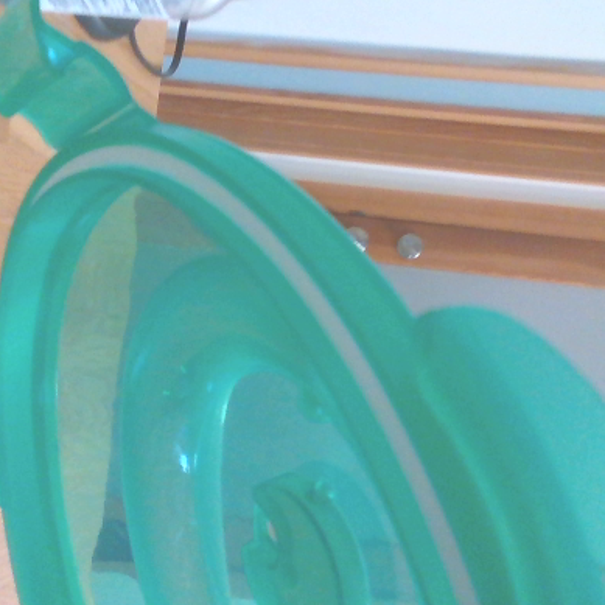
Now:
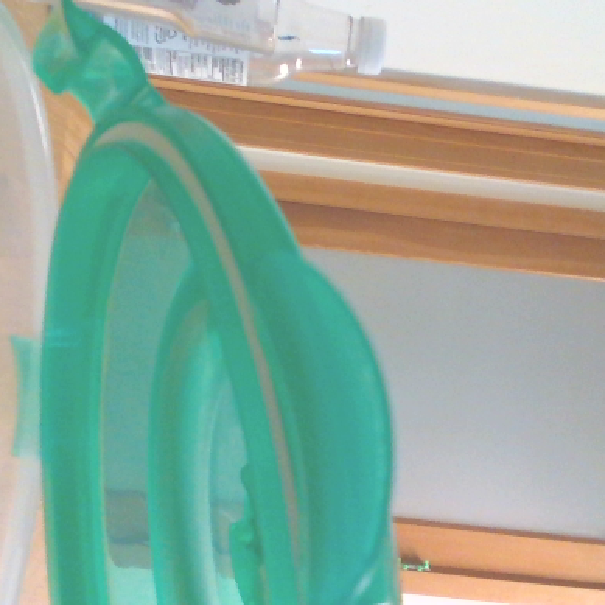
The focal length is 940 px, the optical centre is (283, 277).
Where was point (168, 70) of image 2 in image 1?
[83, 5]
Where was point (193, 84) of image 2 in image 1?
[362, 101]
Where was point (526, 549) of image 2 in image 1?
out of view
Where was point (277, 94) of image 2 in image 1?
[449, 106]
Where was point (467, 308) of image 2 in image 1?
out of view
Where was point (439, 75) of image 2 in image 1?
[567, 57]
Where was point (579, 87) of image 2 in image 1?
out of view
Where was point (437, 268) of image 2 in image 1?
out of view
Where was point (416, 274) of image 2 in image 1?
out of view
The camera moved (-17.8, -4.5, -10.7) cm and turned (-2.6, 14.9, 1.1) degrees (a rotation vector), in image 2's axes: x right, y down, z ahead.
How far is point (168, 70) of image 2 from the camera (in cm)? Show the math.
Same point in image 1: (83, 5)
Lens distortion: small
Without the rotation = (83, 5) rotated by (2.6, -14.9, -1.1) degrees = (-206, -65)
Disparity in x = -206 - 168 = -374 px
Pixels from centre = -206 - 283 = -489 px
Depth = (focal length * move right - pixels from centre * move ahead) / disparity = (940 * (-17.8) - (-489) * (-10.7)) / (-374) = (-16732 - 5232.3) / (-374) = -21964.3 / (-374) = 58.7 cm
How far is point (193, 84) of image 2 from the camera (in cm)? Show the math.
Same point in image 1: (362, 101)
Lens distortion: small
Without the rotation = (362, 101) rotated by (2.6, -14.9, -1.1) degrees = (111, 55)
Disparity in x = 111 - 193 = -82 px
Pixels from centre = 111 - 283 = -172 px
Depth = (focal length * move right - pixels from centre * move ahead) / disparity = (940 * (-17.8) - (-172) * (-10.7)) / (-82) = (-16732 - 1840.4) / (-82) = -18572.4 / (-82) = 226.5 cm
